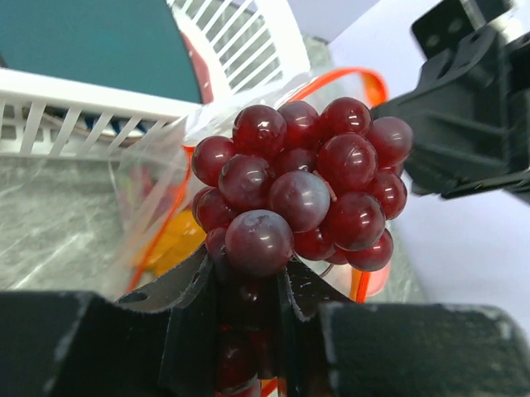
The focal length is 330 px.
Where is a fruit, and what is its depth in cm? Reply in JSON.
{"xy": [299, 194], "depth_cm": 10.4}
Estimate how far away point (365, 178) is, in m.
0.12
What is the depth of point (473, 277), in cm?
69.2
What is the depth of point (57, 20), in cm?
28.8
